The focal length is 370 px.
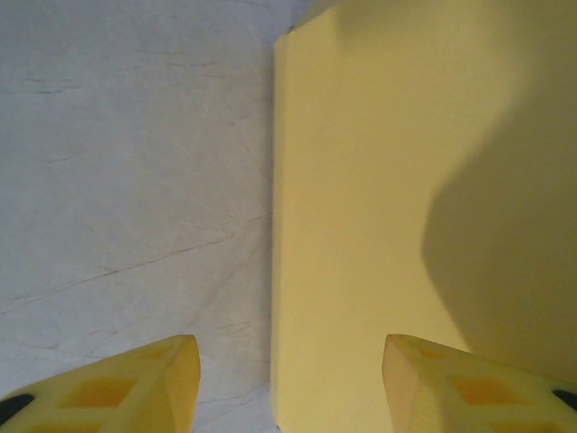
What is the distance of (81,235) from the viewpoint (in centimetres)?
16.1

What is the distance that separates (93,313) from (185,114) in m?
0.101

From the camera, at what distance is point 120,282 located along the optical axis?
0.172 m

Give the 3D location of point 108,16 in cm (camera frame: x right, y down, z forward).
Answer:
(-7.6, -8.5, 15.6)

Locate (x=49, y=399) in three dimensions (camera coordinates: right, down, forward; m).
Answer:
(-0.040, 0.031, 0.062)

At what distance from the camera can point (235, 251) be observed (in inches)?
7.95

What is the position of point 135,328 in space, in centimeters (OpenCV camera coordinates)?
(-7.3, 5.4, 17.8)

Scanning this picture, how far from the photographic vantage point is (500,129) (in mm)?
90

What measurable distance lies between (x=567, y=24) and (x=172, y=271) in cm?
17.2

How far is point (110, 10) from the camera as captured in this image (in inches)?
6.14

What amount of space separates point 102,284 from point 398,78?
150 mm

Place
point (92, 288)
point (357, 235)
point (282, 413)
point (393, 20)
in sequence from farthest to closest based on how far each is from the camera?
point (282, 413) → point (92, 288) → point (357, 235) → point (393, 20)

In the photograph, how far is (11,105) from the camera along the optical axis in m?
0.142

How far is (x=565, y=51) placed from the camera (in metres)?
0.077

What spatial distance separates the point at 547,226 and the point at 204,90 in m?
0.155

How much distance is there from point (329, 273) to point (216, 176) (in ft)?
0.252

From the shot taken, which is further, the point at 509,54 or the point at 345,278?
the point at 345,278

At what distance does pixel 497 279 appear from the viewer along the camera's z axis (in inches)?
3.64

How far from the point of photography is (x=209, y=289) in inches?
7.74

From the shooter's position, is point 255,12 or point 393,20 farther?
point 255,12

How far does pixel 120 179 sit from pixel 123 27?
0.066m

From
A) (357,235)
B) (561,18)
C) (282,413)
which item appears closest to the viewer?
(561,18)

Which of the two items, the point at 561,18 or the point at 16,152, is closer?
the point at 561,18
